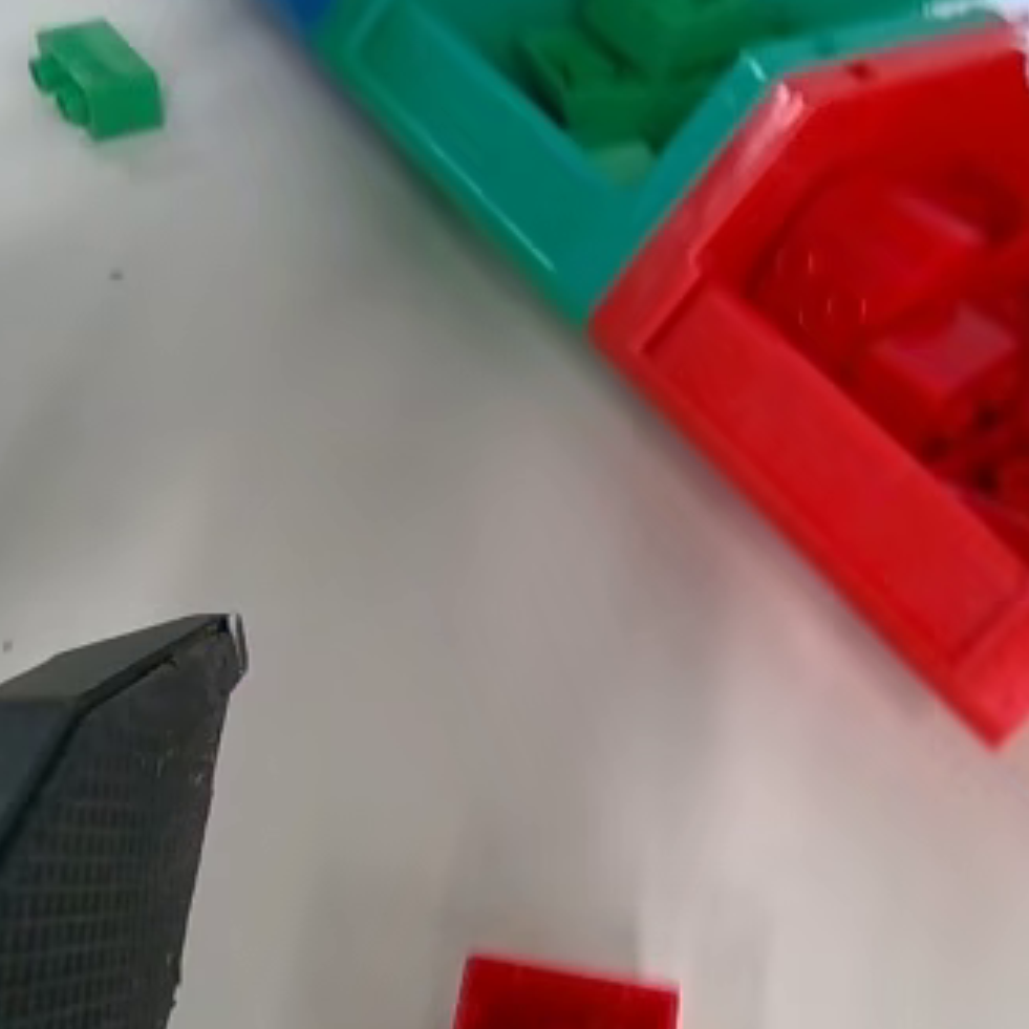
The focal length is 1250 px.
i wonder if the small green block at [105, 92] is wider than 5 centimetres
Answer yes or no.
No

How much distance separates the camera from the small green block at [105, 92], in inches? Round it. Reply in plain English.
The estimated depth of the small green block at [105, 92] from the camera is 12 inches.

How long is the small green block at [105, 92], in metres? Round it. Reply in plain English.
End to end, the small green block at [105, 92] spans about 0.03 metres.

